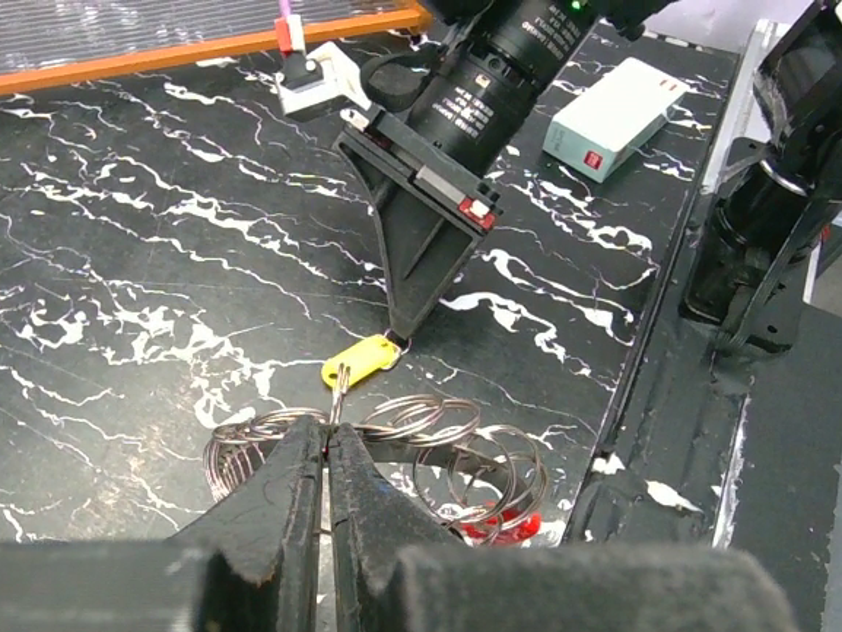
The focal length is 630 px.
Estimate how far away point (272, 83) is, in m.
0.55
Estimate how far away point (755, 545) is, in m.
0.33
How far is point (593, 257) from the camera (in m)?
0.44
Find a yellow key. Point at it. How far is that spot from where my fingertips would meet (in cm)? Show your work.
Where the fingertips would meet: at (324, 431), depth ~ 14.9 cm
Yellow key: at (374, 353), depth ~ 39.1 cm
Forward = object depth - fingertip depth = 39.1 - 14.9 = 24.2 cm
Right of the fingertips ~ 2.7 cm
Down from the fingertips ~ -1.9 cm
Distance = sqrt(forward**2 + right**2 + down**2) = sqrt(24.2**2 + 2.7**2 + (-1.9)**2) = 24.4 cm
